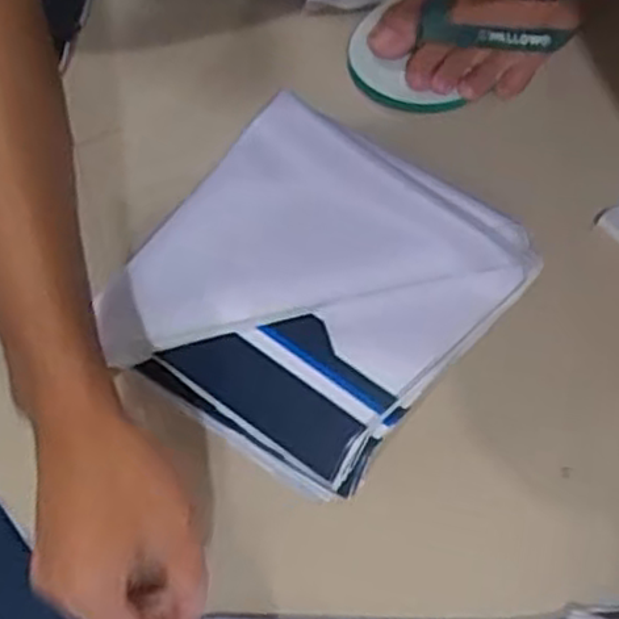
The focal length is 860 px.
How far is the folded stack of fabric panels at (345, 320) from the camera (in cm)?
58.0
